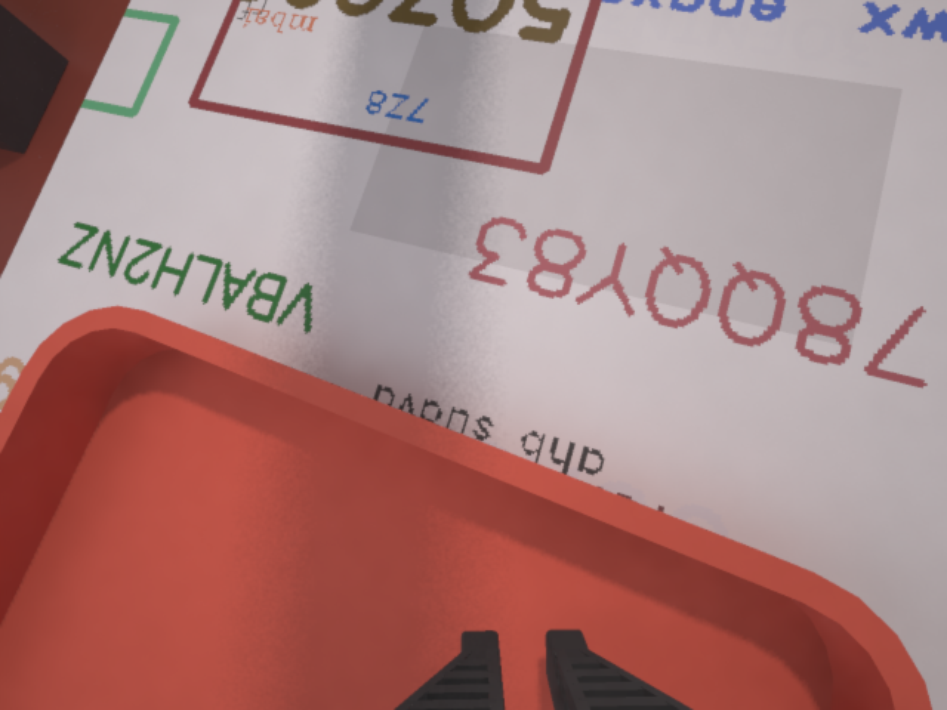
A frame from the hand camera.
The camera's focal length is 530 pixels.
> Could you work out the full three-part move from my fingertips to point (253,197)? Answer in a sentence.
Seen from the gripper's frame, the fingertips reach point (253,197) by moving 8.5 centimeters to the left, 11.7 centimeters up and 6.8 centimeters forward.
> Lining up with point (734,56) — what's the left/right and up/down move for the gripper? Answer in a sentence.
To center point (734,56) on the tool axis, the gripper moves 6.9 centimeters to the right and 15.5 centimeters up.
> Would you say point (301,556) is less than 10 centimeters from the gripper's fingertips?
yes
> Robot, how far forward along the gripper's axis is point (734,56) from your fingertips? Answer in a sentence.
Measured along the approach axis, the fingertips are short of point (734,56) by 5.0 centimeters.
